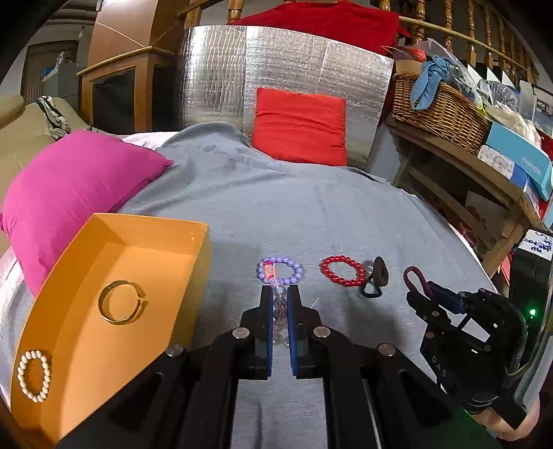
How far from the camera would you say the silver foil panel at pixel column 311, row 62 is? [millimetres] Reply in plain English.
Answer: Roughly 713mm from the viewpoint.
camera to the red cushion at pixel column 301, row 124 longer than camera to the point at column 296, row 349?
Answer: Yep
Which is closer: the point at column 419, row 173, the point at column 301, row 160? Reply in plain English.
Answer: Pretty sure it's the point at column 301, row 160.
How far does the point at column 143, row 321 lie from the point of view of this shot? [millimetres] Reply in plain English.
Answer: That's 193mm.
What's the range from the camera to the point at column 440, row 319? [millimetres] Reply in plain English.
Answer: It's 125mm away.
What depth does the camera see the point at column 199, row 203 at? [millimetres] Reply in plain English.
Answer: About 402mm from the camera.
